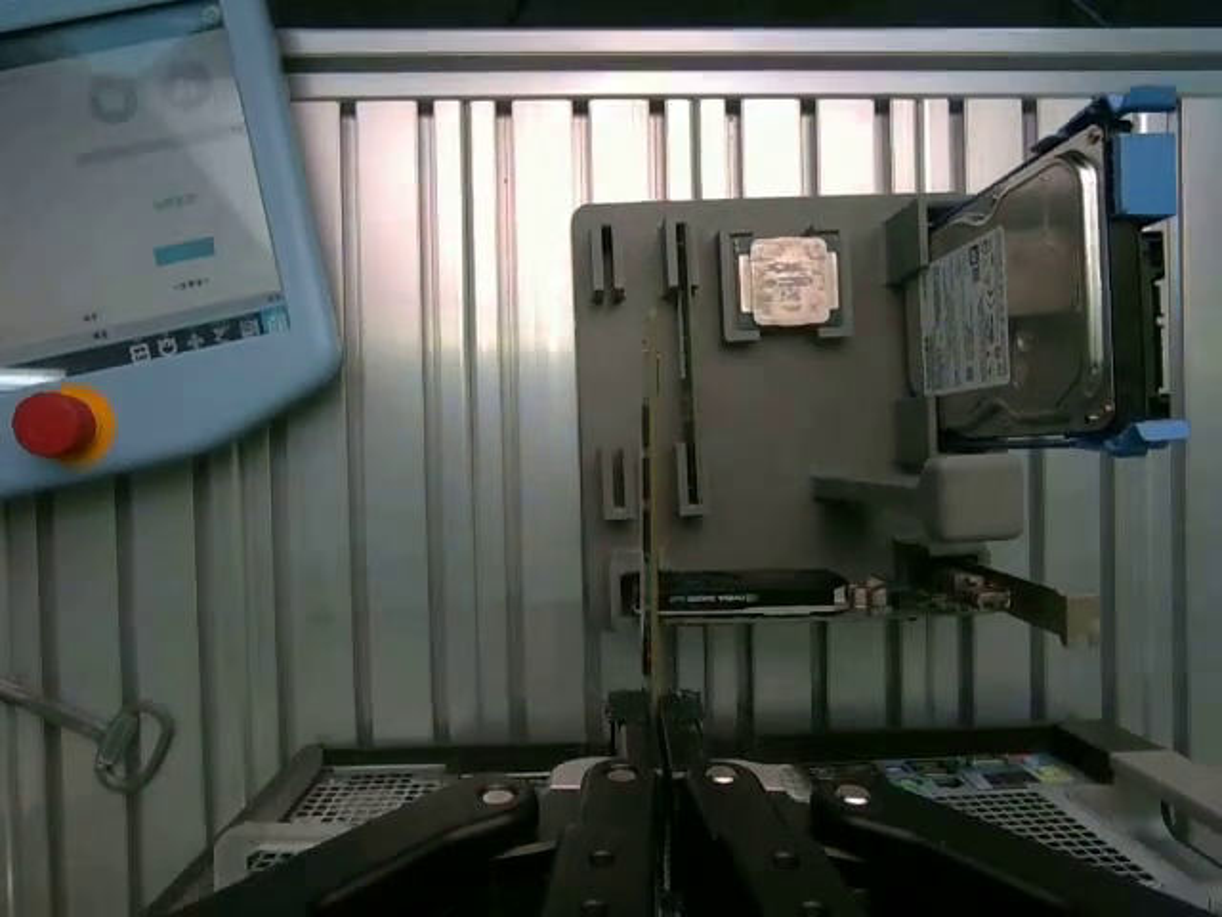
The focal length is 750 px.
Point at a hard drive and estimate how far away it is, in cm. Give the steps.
Pixel: (1041, 348)
Edges: (1024, 165), (1049, 441)
Size in the image = √((1049 - 1024)² + (441 - 165)²) = 277 px
True size ≈ 10.2 cm
Depth = focal length · true size / size in the image = 750 · 10.2 / 277 = 27.6 cm
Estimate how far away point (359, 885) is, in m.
0.080
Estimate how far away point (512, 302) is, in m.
0.386
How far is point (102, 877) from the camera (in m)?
0.378
